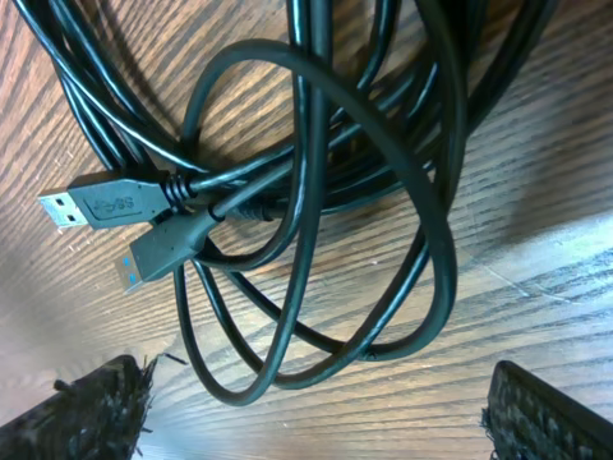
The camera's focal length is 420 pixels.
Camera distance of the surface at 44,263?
~24.8 cm

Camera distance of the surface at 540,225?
~10.0 cm

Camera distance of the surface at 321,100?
~7.6 cm

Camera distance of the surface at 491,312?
~12.3 cm

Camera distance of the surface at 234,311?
~18.6 cm

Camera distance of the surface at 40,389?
~45.2 cm

